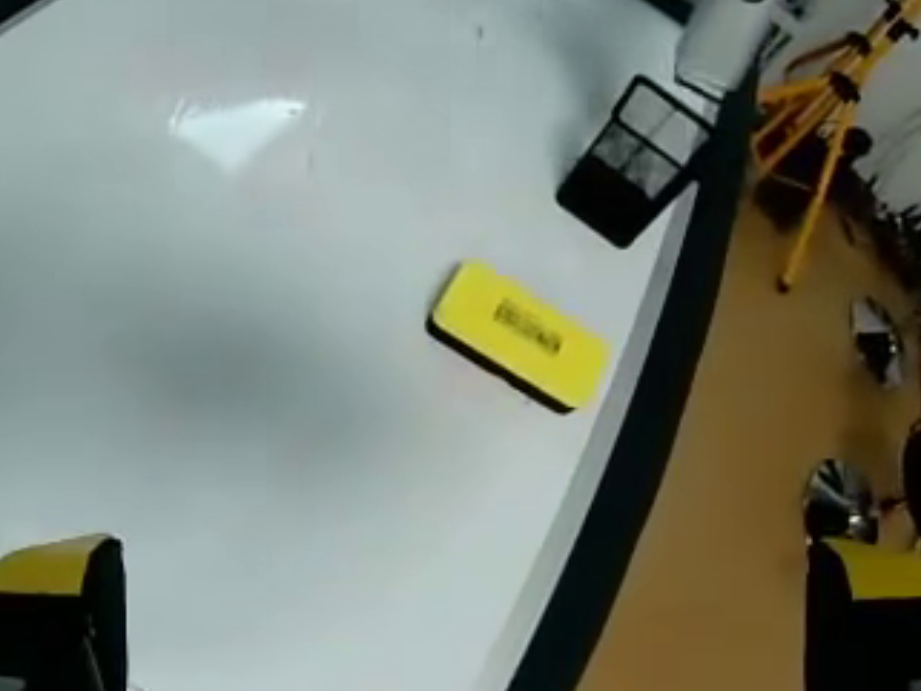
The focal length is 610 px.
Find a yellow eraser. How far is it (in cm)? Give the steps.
Pixel: (492, 319)
Edges: (446, 292), (597, 385)
Size in the image = √((597 − 446)² + (385 − 292)²) = 177 px
Real size ≈ 11.0 cm
Distance from the camera = focal length × real size / size in the image = 610 × 11.0 / 177 = 37.9 cm
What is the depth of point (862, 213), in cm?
230.3
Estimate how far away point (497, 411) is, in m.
0.362
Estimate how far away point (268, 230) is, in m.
0.368
